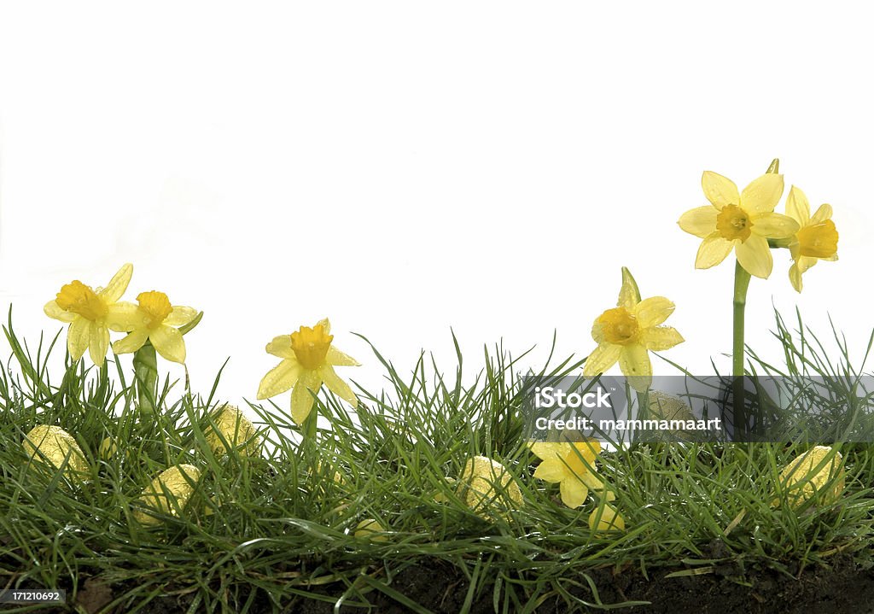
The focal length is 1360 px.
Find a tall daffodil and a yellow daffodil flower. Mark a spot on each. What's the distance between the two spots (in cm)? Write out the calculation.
Tall daffodil: pixel (738, 222), depth ≈ 61.6 cm
Yellow daffodil flower: pixel (631, 335), depth ≈ 61.6 cm
Offset in the image plane ≈ 7.1 cm
Depth offset = 61.6 − 61.6 = 0.0 cm
Distance = √(offset in the image plane² + depth offset²) = √(7.1² + 0.0²) = 7.1 cm
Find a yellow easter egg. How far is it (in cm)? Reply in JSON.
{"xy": [167, 494], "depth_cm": 58.4}
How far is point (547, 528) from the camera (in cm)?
59.4
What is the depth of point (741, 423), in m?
0.65
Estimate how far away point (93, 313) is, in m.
0.66
